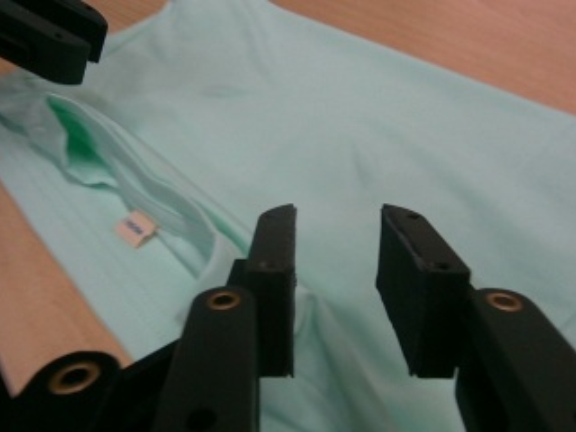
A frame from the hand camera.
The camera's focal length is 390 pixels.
The depth of point <546, 220> is 146mm.
From the lens, the cloth at <465, 135> is about 181mm away.
Looking through the camera, point <366, 411> is about 101mm away.
The 3D distance between the cloth at <465, 135> and point <112, 180> comes to 166mm.
The estimated depth of point <132, 411> from the camera is 57mm.
Comparing point <242, 240> and point <404, 80>, the more distant object is point <404, 80>.
